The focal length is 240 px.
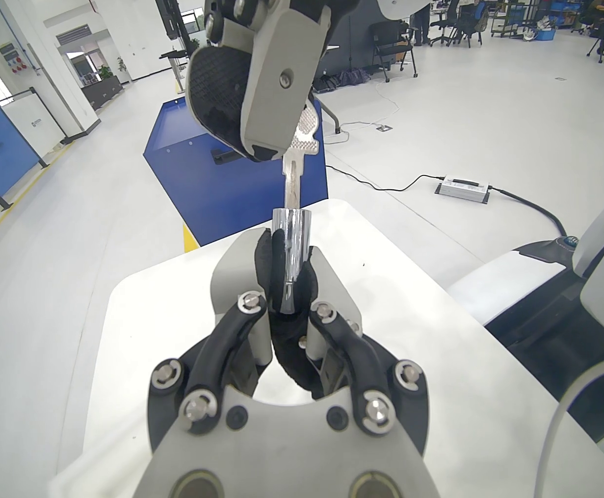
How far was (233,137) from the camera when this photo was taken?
0.099 metres

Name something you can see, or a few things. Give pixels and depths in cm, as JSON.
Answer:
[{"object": "lock", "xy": [290, 235], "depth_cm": 11.0}, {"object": "silver key", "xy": [300, 152], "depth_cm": 11.5}]

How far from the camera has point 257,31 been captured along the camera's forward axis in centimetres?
8.4

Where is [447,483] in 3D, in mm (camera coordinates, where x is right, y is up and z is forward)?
(155, -246, 226)

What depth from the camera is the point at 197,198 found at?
1.862 ft

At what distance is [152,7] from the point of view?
4575 mm

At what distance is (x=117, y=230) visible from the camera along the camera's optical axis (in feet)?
5.898

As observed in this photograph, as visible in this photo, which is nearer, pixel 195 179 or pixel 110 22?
pixel 195 179

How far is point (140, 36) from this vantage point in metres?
4.860

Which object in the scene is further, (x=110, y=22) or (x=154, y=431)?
(x=110, y=22)

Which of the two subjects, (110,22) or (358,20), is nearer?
(358,20)

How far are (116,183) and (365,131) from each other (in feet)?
8.968

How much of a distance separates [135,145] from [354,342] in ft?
14.134

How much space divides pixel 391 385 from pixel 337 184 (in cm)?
182.8

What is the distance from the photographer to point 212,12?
0.089 meters

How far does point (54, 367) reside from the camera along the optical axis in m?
1.031

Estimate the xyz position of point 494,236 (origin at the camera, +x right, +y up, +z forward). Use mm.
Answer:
(1017, 69, 1241)

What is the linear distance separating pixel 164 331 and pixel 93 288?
4.722 feet
